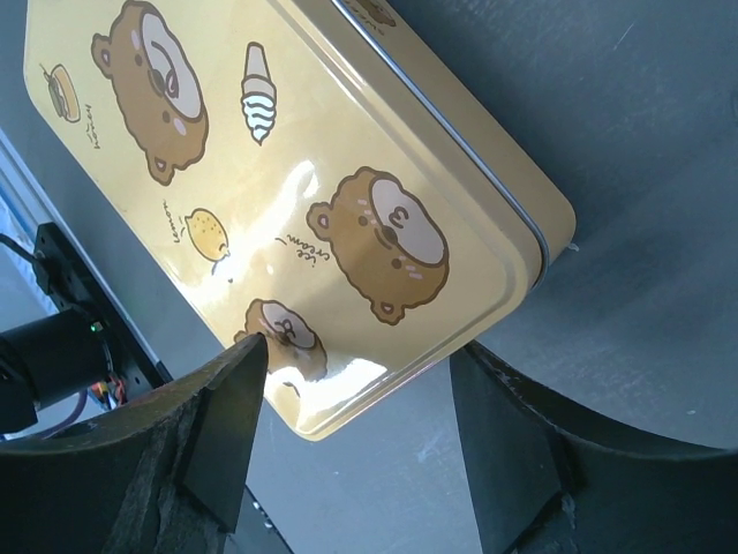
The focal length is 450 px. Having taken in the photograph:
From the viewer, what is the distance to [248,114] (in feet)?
0.401

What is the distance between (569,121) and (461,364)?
77 mm

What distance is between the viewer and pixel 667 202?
0.124m

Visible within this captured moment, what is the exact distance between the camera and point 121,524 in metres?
0.062

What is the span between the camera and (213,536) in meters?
0.098

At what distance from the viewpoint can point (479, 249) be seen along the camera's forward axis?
99mm

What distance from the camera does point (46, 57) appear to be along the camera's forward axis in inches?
6.45

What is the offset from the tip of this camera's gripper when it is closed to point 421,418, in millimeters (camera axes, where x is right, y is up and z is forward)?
(28, -42, 56)

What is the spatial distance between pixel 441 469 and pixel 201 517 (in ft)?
0.465

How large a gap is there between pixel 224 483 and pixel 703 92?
15.0 centimetres

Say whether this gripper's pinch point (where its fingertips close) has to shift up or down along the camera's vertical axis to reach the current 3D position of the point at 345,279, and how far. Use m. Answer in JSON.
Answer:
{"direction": "up", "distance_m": 0.020}

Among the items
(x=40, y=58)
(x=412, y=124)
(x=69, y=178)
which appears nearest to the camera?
(x=412, y=124)

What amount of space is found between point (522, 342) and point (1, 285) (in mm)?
553

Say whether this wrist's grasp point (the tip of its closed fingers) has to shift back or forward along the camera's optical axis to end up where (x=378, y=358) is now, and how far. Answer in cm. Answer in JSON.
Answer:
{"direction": "back", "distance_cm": 2.1}

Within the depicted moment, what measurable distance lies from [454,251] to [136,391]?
0.335m

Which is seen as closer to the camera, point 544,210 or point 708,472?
point 708,472

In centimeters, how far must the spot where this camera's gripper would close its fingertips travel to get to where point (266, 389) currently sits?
4.1

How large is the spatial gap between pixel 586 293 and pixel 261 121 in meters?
0.112

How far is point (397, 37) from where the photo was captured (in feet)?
0.396

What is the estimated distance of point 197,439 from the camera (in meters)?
0.086

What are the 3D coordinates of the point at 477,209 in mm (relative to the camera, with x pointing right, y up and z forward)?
(23, 15, 97)

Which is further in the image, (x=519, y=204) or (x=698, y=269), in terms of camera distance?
(x=698, y=269)

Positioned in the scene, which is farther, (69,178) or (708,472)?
(69,178)

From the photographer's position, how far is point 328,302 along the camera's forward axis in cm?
13.1

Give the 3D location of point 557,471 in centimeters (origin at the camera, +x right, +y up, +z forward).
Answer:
(2.9, -2.9, 6.9)

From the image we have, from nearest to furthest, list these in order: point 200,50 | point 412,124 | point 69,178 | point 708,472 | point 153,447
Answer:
point 708,472 → point 153,447 → point 412,124 → point 200,50 → point 69,178

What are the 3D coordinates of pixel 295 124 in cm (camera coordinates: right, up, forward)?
(-1.8, 4.0, 11.4)
